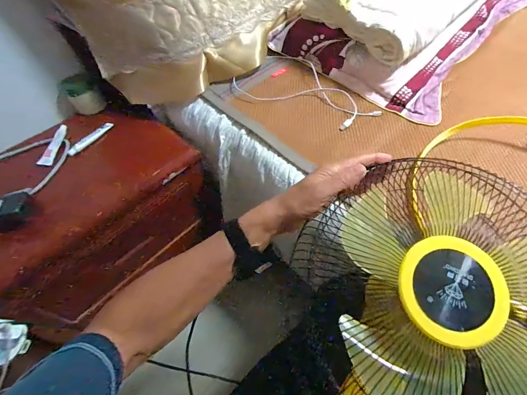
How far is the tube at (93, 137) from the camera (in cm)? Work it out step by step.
Edges: (67, 155), (112, 123)
Actual span ≈ 14.6 cm
Apparent span = √((112 − 67)² + (155 − 123)²) = 55 px
Focal length ≈ 300 px
Depth = focal length × actual span ÷ apparent span = 300 × 14.6 ÷ 55 = 79.6 cm
